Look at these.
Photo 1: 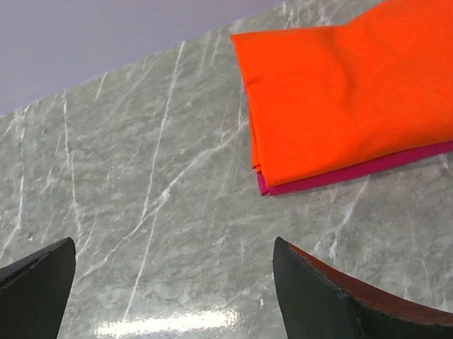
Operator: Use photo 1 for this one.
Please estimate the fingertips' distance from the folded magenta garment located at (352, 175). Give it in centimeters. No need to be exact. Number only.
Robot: 28
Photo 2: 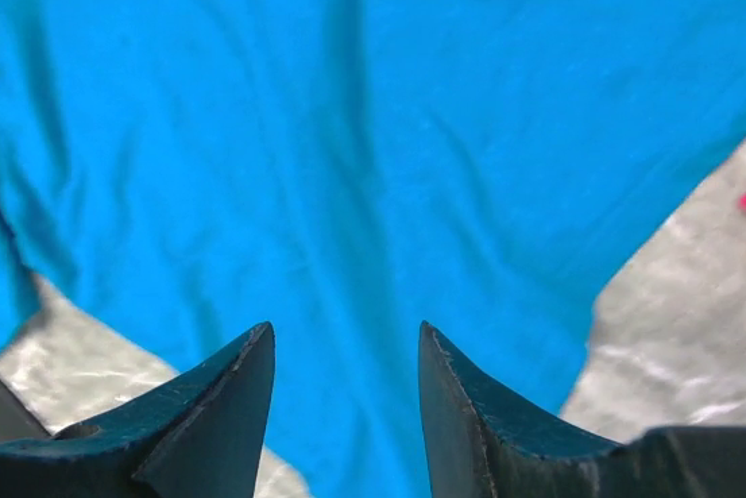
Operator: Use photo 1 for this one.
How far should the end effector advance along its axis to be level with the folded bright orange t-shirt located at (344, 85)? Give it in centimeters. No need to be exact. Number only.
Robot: 25
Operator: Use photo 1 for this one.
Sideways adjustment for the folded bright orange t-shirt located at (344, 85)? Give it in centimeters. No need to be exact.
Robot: right 17
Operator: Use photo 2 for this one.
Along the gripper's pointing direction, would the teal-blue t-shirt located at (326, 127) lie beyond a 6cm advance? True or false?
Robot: true
